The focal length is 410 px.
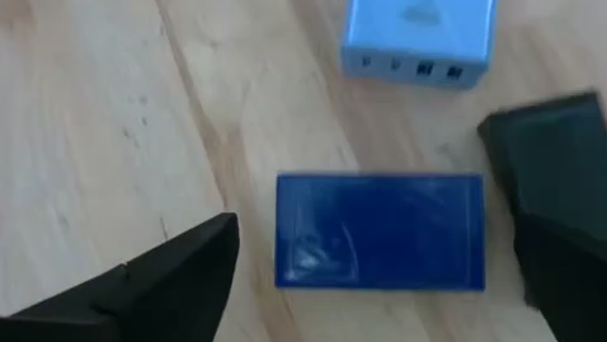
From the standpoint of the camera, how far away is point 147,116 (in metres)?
0.16

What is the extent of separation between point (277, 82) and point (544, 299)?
108mm

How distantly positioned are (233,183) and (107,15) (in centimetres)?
8.6

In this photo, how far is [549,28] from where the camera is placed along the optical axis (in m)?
0.14

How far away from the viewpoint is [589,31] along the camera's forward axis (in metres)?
0.14

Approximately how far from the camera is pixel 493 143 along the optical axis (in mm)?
126

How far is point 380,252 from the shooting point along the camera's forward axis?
120 millimetres

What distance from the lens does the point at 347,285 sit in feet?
0.40

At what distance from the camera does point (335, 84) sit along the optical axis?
14.8 cm

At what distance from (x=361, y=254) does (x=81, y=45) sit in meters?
0.13

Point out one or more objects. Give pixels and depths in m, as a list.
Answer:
- light blue block (424, 0): 0.118 m
- dark blue block (380, 230): 0.121 m
- black block (559, 164): 0.116 m

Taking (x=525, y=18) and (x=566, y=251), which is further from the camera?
(x=525, y=18)

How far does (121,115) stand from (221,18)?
0.171 ft

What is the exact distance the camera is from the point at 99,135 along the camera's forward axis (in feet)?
0.52

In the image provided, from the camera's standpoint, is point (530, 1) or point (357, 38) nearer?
point (357, 38)

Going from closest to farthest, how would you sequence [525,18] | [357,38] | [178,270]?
1. [178,270]
2. [357,38]
3. [525,18]

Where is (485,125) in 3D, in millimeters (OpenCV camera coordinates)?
(59, -15, 129)

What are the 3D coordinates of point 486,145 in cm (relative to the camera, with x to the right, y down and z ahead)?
(6.2, -0.8, 13.3)
